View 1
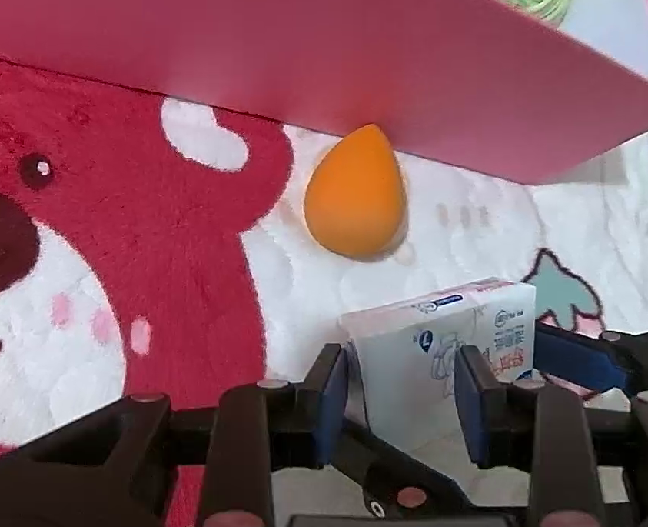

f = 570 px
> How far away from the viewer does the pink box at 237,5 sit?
roughly 6.5 inches
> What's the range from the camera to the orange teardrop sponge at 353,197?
roughly 8.4 inches
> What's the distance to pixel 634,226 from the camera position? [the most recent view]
roughly 12.8 inches
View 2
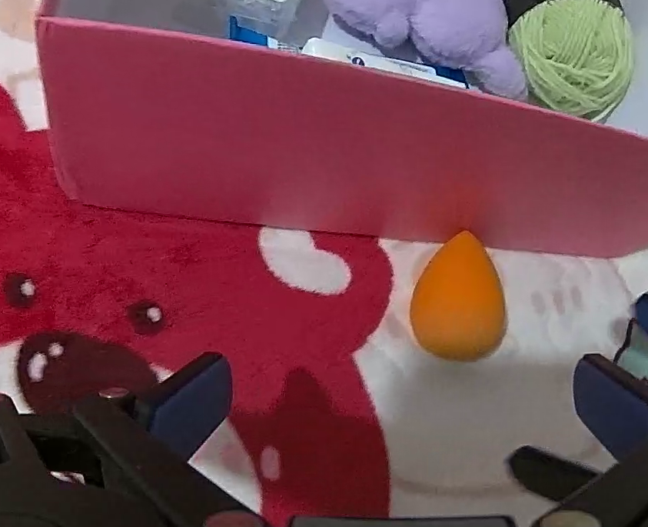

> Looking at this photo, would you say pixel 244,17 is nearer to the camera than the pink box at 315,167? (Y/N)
N
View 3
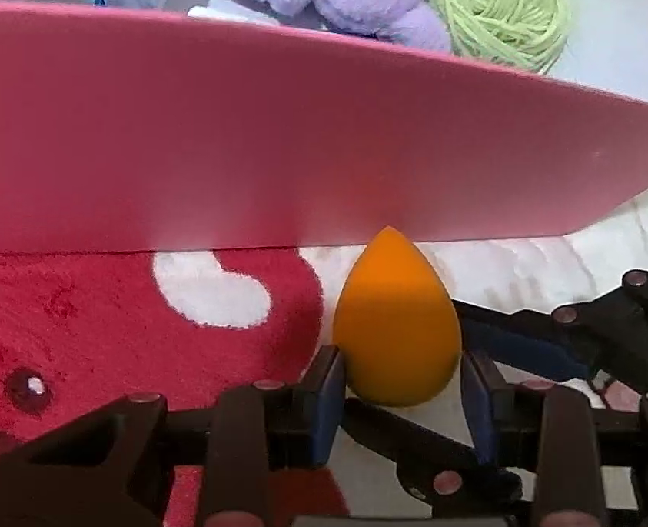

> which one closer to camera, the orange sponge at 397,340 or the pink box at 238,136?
the pink box
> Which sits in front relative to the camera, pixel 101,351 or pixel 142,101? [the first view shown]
pixel 101,351
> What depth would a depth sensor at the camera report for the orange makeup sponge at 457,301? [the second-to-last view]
roughly 8.7 inches
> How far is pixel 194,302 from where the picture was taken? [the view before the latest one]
roughly 8.5 inches
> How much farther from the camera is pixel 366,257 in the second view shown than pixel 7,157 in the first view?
2.6 inches
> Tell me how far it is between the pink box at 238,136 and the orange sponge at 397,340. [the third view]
roughly 2.8 inches
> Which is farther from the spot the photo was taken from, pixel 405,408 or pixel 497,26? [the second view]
pixel 497,26
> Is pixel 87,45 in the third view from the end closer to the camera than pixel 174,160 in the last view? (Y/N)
N
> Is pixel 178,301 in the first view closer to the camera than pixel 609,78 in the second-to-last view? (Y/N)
Y
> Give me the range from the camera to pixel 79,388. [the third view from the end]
roughly 7.0 inches
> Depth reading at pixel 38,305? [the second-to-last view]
roughly 7.6 inches
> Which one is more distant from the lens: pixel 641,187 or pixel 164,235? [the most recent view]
pixel 641,187
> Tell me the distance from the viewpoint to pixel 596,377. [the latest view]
roughly 6.6 inches
